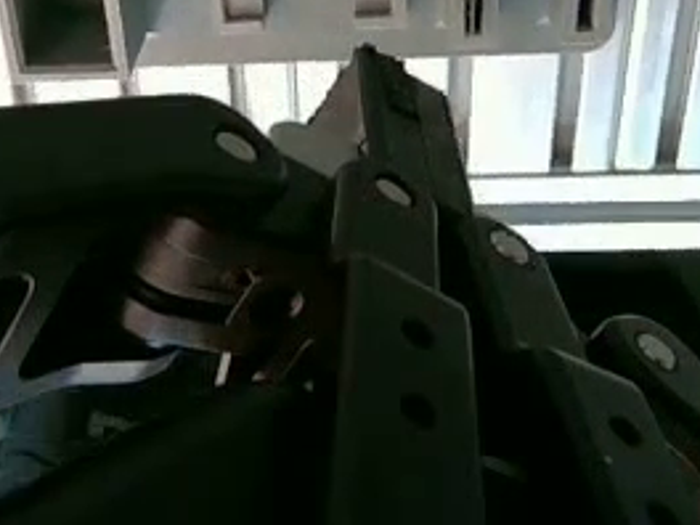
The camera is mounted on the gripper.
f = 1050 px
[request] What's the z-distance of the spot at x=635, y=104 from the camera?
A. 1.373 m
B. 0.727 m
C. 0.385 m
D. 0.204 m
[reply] C
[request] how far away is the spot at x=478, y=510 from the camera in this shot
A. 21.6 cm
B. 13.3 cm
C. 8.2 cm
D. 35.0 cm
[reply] C
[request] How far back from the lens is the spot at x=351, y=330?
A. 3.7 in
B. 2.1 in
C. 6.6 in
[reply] A
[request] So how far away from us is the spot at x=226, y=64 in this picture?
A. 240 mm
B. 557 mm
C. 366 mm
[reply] C
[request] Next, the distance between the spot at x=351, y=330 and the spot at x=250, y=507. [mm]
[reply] 20 mm.
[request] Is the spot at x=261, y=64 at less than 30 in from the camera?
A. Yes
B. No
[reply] A
